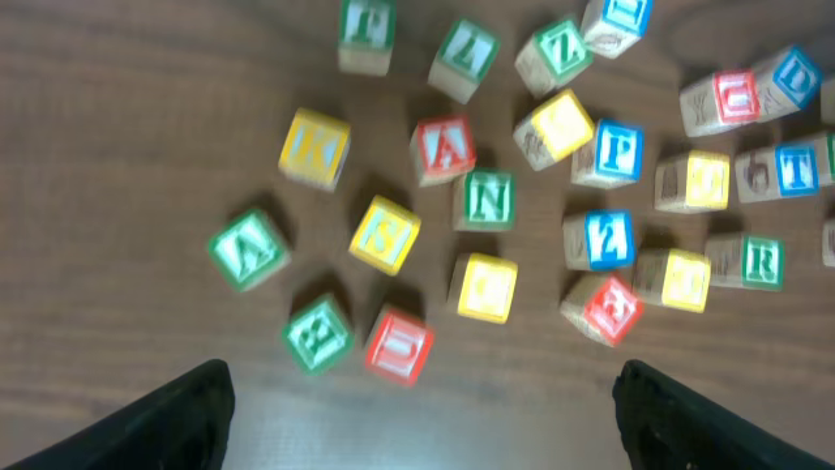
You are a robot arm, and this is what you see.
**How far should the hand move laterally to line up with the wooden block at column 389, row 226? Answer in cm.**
1.7 centimeters left

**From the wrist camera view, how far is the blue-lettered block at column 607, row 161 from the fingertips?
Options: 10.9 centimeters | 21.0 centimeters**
21.0 centimeters

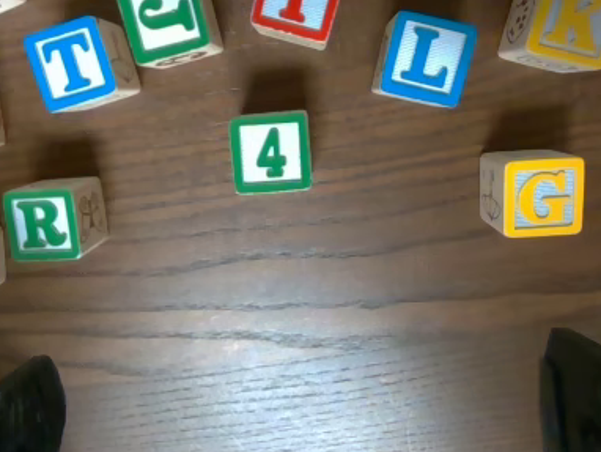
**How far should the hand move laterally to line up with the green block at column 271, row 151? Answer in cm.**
0.6 centimeters left

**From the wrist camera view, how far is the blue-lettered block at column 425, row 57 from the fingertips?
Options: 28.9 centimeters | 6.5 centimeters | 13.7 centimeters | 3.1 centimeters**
13.7 centimeters

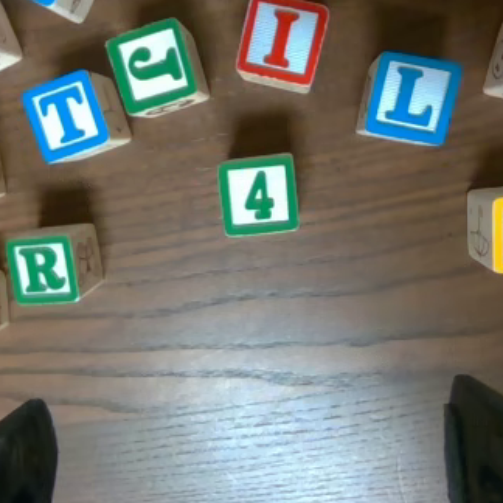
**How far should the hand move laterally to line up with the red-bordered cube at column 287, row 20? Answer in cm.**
1.9 centimeters right

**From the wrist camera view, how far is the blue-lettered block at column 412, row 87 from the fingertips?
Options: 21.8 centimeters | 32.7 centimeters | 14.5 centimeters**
14.5 centimeters

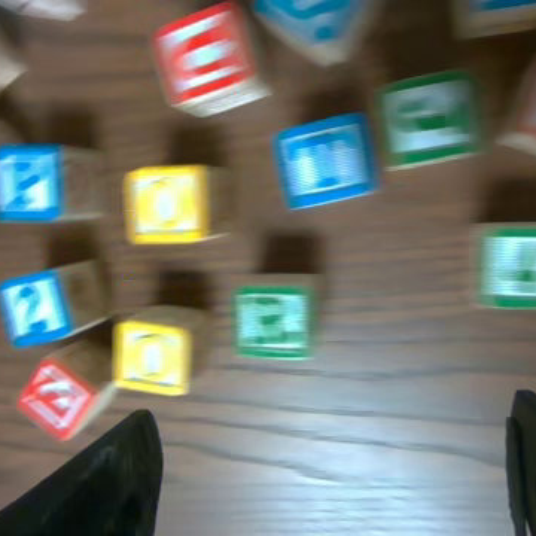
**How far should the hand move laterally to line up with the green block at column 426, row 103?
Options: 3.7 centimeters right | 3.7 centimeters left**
3.7 centimeters right

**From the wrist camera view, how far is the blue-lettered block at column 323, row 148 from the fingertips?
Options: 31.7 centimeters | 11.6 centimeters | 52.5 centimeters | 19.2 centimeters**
11.6 centimeters

